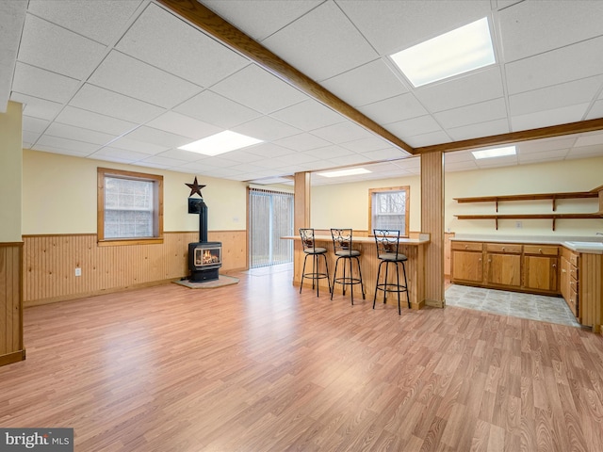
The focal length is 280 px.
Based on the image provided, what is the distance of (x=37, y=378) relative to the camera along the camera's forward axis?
226 centimetres

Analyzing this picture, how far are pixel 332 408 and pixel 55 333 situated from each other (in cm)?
325

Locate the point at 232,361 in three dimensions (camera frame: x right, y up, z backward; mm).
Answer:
(-627, -1225, -2531)

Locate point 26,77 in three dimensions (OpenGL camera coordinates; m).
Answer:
(-2.10, 1.13, -2.13)

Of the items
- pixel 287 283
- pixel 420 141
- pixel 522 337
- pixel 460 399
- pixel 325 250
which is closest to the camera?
pixel 460 399

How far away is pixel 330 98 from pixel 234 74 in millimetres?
870

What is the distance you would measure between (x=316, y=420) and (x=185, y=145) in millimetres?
3686

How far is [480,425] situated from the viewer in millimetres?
1726

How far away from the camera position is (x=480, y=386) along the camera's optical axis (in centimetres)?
212

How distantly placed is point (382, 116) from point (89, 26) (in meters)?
2.55

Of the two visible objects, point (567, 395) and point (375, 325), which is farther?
point (375, 325)

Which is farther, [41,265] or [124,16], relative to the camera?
[41,265]

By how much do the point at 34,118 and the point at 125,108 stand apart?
113cm

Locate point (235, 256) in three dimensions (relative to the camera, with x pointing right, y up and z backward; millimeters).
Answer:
(-1703, -785, -7164)

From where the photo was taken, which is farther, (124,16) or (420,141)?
(420,141)

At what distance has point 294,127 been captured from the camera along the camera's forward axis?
10.6ft

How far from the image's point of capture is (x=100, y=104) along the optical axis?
2637 millimetres

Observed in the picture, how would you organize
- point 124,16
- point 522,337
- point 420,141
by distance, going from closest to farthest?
point 124,16, point 522,337, point 420,141

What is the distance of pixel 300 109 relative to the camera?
2721 mm

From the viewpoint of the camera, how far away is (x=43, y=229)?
14.3 feet

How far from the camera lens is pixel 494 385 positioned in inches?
84.2

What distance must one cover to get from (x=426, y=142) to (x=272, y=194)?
4.93 metres

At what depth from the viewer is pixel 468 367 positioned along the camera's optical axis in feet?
7.90
